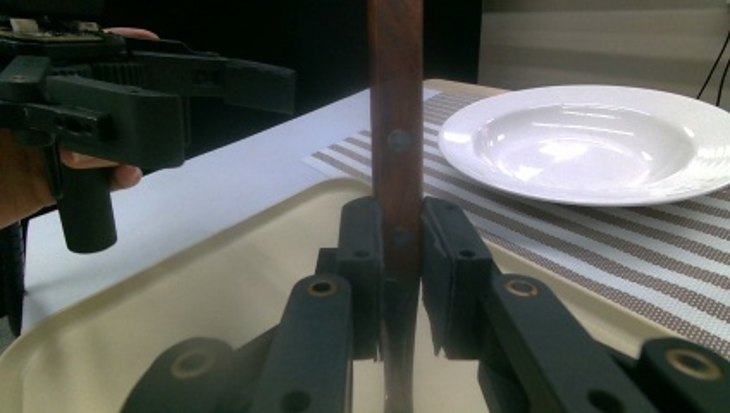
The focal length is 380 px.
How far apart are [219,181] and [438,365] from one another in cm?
30.3

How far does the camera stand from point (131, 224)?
34.9cm

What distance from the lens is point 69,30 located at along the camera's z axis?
0.175m

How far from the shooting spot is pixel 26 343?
223 millimetres

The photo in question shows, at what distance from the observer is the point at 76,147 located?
116mm

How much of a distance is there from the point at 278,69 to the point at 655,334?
0.224 m

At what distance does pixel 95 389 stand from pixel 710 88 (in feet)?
4.986

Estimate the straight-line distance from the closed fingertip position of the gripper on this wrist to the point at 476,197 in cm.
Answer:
20.1

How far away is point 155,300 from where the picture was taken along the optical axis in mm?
251

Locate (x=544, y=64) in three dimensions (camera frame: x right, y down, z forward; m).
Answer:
(0.666, -0.522, 1.373)

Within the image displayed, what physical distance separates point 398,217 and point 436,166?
0.271m

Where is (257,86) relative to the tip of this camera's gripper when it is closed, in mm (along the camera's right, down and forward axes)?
(-66, -71, 88)

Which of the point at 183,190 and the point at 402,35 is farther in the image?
the point at 183,190

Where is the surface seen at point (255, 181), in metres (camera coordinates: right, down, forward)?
(-0.111, -0.025, 0.382)

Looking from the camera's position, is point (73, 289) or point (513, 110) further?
point (513, 110)

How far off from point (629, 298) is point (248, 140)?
1.408ft

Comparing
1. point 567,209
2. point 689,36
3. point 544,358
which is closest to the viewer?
point 544,358

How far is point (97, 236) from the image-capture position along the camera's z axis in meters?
0.215

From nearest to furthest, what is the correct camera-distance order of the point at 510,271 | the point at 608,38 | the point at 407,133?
the point at 407,133 → the point at 510,271 → the point at 608,38

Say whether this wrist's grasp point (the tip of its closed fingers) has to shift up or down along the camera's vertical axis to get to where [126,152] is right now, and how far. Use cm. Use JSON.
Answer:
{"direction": "up", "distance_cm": 2.2}

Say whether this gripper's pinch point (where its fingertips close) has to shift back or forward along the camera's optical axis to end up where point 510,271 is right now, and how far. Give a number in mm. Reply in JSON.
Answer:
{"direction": "forward", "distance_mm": 108}

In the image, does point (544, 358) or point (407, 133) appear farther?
point (407, 133)

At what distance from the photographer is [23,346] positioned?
8.73 inches

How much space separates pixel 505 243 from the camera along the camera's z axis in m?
0.248

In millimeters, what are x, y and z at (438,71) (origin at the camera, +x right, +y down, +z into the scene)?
(226, -412, 1144)

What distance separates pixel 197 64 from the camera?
0.187 metres

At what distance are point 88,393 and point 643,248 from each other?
0.327 metres
